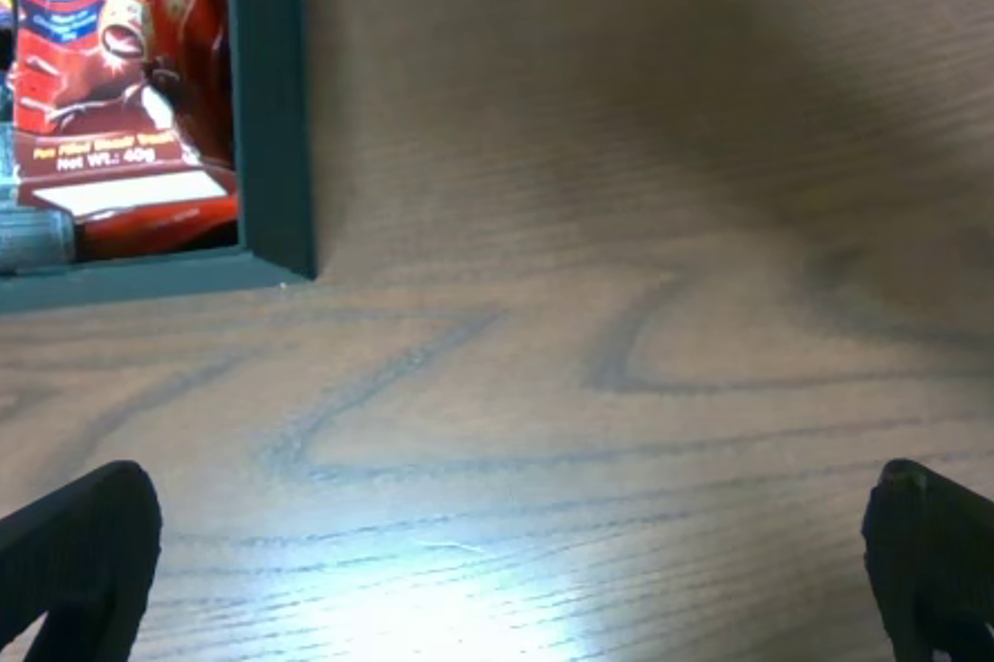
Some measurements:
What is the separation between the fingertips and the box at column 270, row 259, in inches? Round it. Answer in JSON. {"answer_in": 7}
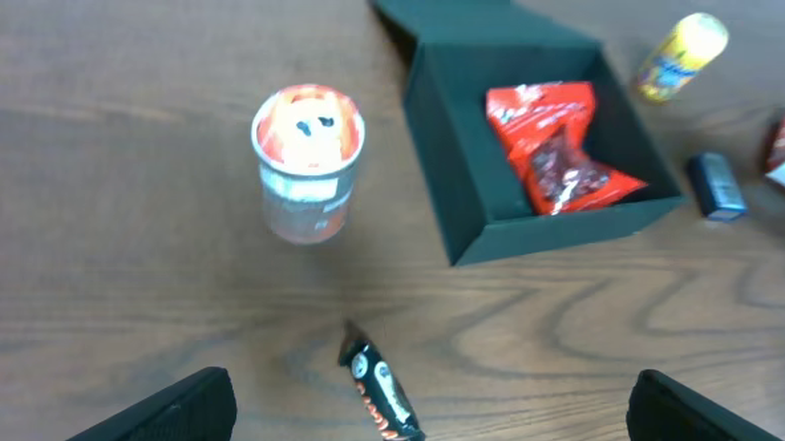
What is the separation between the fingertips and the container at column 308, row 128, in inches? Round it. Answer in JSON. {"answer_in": 9}
